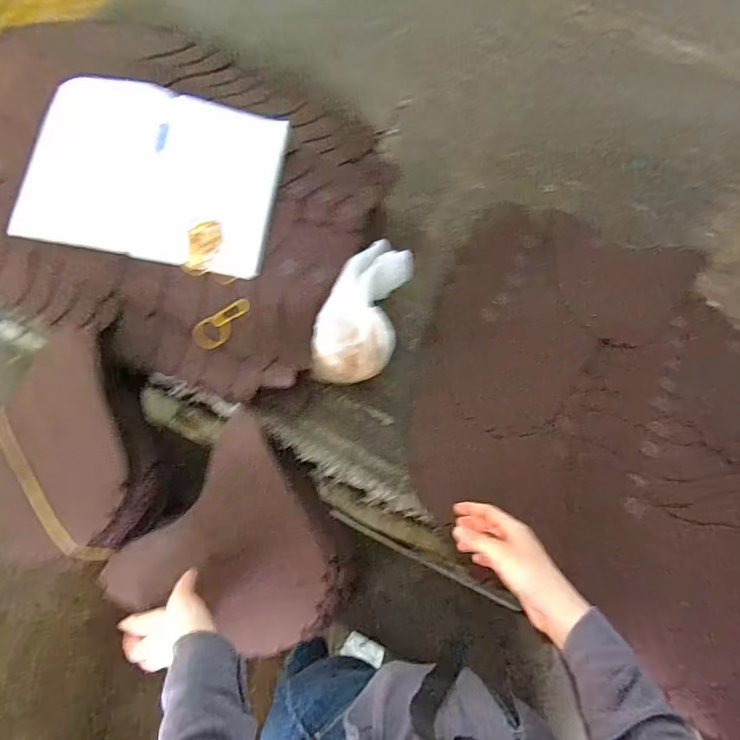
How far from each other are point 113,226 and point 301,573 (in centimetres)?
53.4

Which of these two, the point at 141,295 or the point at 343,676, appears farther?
the point at 141,295

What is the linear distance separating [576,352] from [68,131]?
796mm

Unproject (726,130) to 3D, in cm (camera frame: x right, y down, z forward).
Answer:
(60.7, -40.9, 80.4)

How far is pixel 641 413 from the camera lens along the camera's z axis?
26.14 inches

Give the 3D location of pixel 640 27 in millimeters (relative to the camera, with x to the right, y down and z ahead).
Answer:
(528, -669, 921)

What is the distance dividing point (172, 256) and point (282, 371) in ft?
0.745

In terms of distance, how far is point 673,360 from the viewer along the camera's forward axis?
68.3 cm

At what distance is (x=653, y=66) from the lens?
876 millimetres

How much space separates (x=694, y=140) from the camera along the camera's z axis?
809mm

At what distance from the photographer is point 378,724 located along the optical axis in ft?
1.261

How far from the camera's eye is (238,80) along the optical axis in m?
0.825

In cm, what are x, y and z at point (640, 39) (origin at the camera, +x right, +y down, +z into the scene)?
(52.3, -63.9, 91.1)

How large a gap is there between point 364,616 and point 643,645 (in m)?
0.336

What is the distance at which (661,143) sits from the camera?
0.813m

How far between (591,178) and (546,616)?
0.698 metres

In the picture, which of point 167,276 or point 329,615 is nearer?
point 329,615

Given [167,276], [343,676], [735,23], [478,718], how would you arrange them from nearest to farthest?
[478,718], [343,676], [167,276], [735,23]

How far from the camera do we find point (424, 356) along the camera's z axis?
707 millimetres

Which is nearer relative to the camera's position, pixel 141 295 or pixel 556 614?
pixel 556 614

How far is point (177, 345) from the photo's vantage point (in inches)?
25.42

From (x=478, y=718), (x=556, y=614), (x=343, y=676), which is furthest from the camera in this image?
(x=343, y=676)

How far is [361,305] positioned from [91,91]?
19.67 inches
